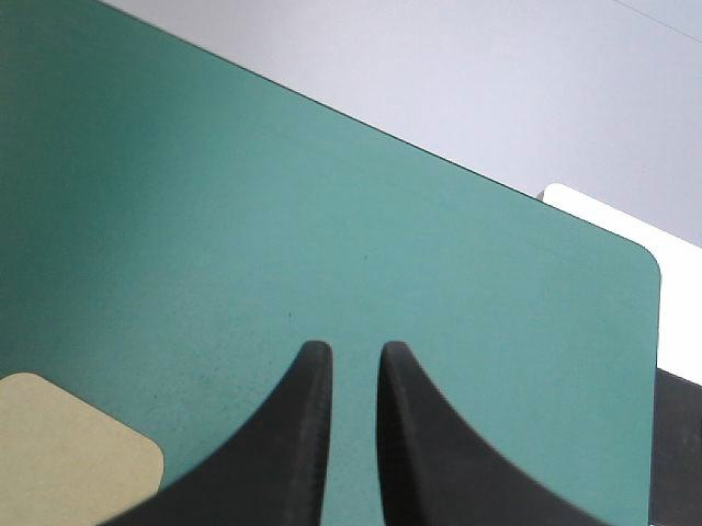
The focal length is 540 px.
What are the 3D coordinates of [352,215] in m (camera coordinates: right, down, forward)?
(0.003, -0.021, 0.516)

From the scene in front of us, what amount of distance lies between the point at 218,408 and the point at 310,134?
27.2 centimetres

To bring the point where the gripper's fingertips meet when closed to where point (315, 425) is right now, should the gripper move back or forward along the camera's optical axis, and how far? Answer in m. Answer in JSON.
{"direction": "back", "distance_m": 0.037}

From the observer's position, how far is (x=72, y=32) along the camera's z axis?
0.511 meters

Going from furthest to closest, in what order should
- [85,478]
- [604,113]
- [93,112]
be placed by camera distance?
[604,113] → [93,112] → [85,478]

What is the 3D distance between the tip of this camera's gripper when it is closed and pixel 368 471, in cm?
33.9

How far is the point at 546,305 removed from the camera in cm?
53.2

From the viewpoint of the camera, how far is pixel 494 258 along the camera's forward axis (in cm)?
54.0

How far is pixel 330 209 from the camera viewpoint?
512mm

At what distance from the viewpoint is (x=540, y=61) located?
66.8 cm

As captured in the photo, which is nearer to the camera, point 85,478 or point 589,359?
point 85,478

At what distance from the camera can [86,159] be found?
18.34 inches

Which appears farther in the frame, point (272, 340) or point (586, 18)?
point (586, 18)

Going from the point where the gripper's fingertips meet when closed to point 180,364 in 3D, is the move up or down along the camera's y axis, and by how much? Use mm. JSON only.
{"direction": "down", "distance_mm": 66}

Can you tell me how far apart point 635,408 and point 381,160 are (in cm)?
33.7

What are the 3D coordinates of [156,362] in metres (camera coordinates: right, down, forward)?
(-0.147, 0.095, 0.415)

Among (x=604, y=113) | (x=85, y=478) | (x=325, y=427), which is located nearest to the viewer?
(x=325, y=427)

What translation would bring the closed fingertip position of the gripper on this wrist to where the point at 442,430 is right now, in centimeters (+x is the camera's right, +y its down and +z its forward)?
(1.3, -0.3, -3.9)

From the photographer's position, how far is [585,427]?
0.489 m

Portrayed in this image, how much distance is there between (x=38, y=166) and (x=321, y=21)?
319 millimetres

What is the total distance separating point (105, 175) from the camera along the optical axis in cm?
46.5

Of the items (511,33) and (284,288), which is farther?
(511,33)

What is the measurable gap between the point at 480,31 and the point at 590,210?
0.253m

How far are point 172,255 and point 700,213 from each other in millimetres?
591

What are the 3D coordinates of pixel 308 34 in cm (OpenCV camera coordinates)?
(-4.3, -21.6, 57.9)

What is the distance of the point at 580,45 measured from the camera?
2.300 ft

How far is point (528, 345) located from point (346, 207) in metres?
0.214
